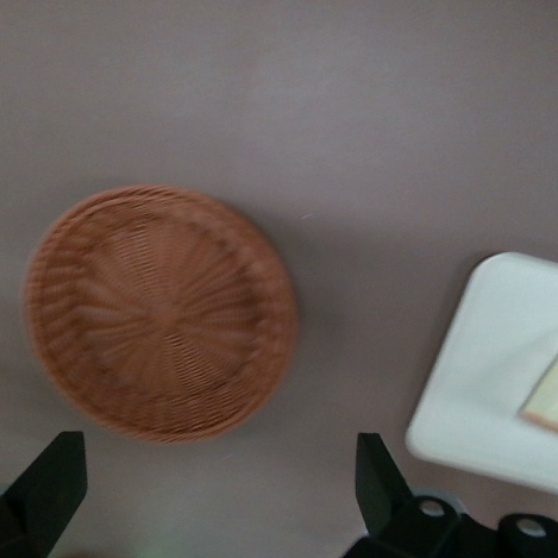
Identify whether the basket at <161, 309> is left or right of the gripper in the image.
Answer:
left
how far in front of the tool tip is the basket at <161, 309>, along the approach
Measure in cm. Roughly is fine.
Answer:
approximately 37cm
